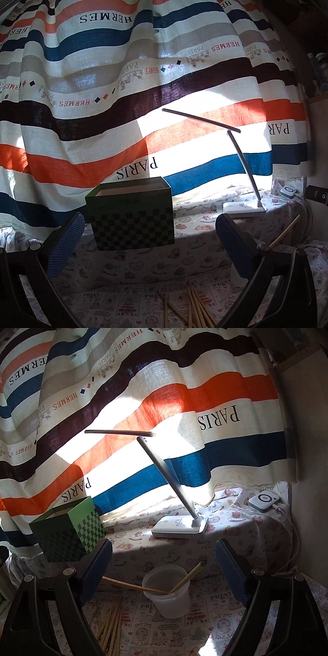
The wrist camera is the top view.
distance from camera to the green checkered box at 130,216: 11.4 in
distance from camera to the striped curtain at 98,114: 13.9 in
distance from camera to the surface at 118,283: 12.5 in
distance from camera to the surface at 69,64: 12.3 in
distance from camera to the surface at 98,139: 13.0 in
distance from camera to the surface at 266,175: 14.1 in
